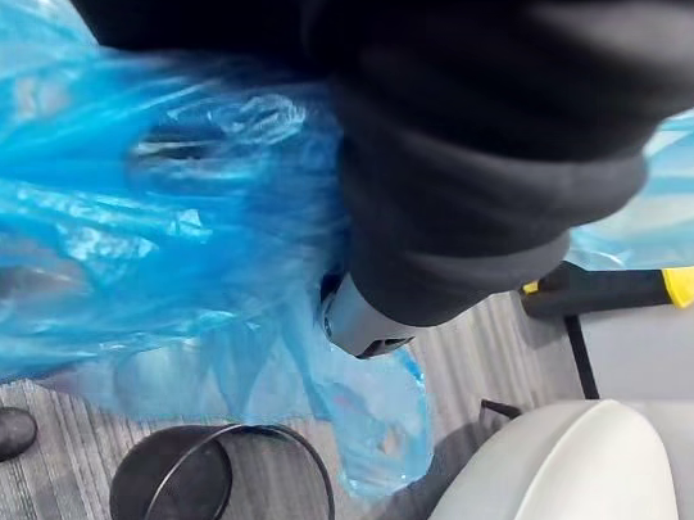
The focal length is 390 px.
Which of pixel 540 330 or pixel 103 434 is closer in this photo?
pixel 103 434

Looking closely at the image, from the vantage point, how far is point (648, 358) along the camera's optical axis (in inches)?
53.73

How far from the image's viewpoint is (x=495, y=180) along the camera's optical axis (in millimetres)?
67

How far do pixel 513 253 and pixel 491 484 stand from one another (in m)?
0.722

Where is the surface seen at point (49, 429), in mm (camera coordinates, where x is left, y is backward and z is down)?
(396, -515, 226)

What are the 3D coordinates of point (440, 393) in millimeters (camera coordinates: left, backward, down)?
(-249, -1007, 353)

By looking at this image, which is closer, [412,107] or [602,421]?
[412,107]

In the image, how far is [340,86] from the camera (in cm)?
7.4

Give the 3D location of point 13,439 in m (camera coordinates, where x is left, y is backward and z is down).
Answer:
(0.413, -0.478, 0.223)

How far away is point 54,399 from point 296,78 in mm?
622

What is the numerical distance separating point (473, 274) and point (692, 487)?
1.078 m

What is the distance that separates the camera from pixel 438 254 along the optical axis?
0.285ft

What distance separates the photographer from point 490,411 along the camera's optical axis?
1.129 metres

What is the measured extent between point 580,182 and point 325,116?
0.058m

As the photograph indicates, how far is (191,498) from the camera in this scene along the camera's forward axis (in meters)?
0.645

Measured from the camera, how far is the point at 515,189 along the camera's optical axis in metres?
0.068

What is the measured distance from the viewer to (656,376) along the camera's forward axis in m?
1.356

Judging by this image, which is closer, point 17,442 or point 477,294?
point 477,294

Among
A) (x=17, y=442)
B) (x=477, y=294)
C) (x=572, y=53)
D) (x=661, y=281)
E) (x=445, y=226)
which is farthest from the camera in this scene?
(x=661, y=281)

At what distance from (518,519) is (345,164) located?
2.241 feet

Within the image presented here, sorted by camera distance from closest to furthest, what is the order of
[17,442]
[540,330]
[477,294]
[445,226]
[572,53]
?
[572,53] → [445,226] → [477,294] → [17,442] → [540,330]

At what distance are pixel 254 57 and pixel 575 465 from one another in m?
0.796

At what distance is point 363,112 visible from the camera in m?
0.071
